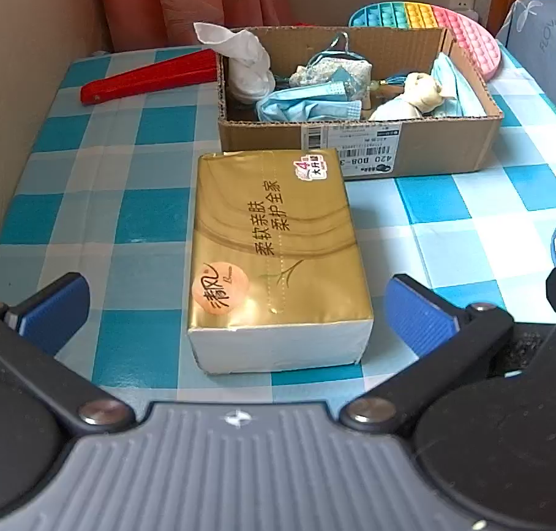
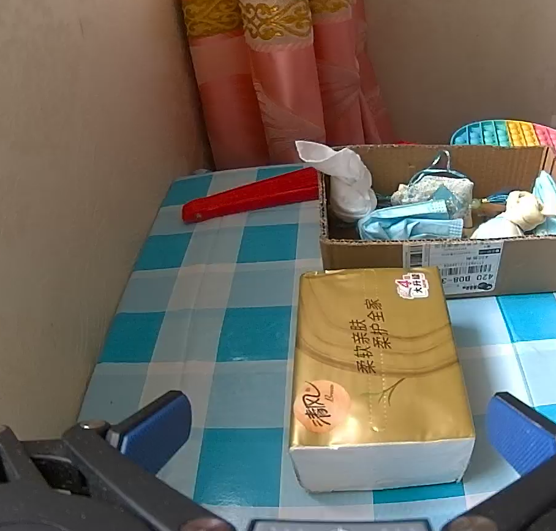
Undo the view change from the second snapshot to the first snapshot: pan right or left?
left
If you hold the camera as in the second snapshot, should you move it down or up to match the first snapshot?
down
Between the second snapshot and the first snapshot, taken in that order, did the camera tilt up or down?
down
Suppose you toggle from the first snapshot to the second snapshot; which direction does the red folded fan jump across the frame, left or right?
right
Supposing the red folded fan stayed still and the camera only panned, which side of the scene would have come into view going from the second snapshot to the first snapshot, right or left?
right
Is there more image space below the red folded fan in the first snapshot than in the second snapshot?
yes
